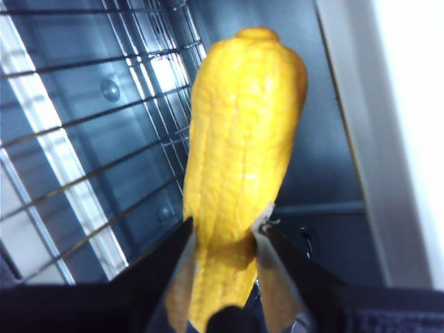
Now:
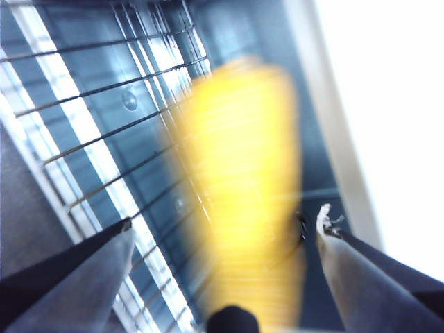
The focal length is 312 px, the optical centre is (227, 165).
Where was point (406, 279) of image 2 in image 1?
on the gripper
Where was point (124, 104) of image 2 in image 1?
[102, 93]
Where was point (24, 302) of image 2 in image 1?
on the gripper
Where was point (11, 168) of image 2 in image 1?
out of view
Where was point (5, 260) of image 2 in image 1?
out of view
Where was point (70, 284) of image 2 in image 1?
on the gripper
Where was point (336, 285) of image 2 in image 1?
on the gripper
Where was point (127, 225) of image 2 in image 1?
on the gripper
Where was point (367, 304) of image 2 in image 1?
on the gripper
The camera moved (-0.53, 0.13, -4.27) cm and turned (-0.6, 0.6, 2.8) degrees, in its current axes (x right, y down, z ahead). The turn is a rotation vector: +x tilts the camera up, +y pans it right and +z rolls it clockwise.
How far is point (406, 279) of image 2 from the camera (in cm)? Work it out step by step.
Same point in image 1: it moves with the camera, so can't triangulate
Estimated depth ≈ 8.5 cm
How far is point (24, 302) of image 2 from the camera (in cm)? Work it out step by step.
Same point in image 1: it moves with the camera, so can't triangulate
Estimated depth ≈ 6.3 cm
